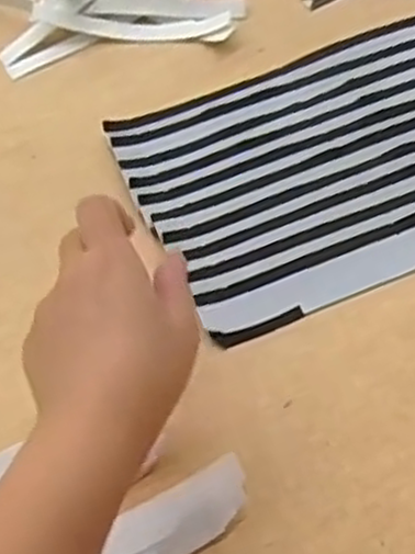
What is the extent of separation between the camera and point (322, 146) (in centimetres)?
52.6

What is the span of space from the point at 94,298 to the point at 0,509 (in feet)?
0.333

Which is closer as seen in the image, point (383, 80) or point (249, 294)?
point (249, 294)

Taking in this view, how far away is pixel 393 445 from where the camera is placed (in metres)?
0.411

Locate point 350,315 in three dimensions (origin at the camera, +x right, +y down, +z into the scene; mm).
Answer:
(82, 23, 458)

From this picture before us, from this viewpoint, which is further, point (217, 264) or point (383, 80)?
point (383, 80)

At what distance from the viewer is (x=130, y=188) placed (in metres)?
0.509

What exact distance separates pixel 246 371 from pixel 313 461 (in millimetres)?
65

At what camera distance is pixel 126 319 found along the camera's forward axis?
0.335 meters

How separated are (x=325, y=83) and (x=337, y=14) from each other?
72mm

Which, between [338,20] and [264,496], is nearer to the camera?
[264,496]

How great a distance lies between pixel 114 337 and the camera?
0.328m

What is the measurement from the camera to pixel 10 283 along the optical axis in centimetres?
48.3

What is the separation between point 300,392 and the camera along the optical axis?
43.2 centimetres

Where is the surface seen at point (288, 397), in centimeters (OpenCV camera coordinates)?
(4.4, 6.6, 43.0)

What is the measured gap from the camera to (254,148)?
52.8 cm

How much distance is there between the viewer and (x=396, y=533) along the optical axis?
38.1 centimetres

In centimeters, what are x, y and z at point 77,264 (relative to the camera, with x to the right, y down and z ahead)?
(-5.6, -0.4, 35.7)

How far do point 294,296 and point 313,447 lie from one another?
9.5 centimetres

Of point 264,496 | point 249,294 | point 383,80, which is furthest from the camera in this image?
point 383,80

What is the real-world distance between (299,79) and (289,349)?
20.6 cm

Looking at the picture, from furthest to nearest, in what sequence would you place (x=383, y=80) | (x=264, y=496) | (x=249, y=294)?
(x=383, y=80) → (x=249, y=294) → (x=264, y=496)

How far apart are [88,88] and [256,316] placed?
0.681 ft
